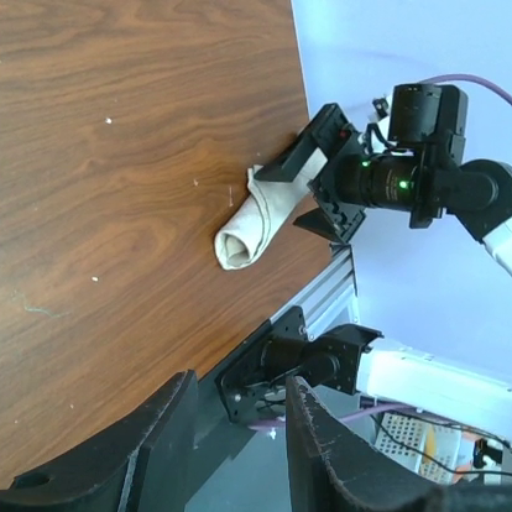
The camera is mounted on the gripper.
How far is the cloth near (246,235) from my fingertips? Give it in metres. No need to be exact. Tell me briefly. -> From the end effector fingertips to the cloth near (246,235) it is 0.41 metres.
